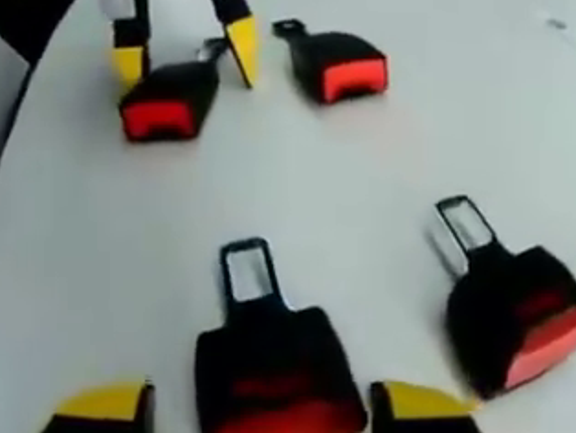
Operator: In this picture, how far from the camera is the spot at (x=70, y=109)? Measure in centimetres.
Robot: Close to 28.2 cm.
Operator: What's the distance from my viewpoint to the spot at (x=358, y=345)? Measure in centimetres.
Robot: Maybe 14.2 cm.
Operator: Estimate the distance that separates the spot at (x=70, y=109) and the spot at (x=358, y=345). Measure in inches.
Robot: I get 11.4 in.
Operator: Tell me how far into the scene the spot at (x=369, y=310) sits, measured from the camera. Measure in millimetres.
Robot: That's 151 mm.
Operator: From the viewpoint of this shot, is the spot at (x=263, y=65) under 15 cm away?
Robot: no
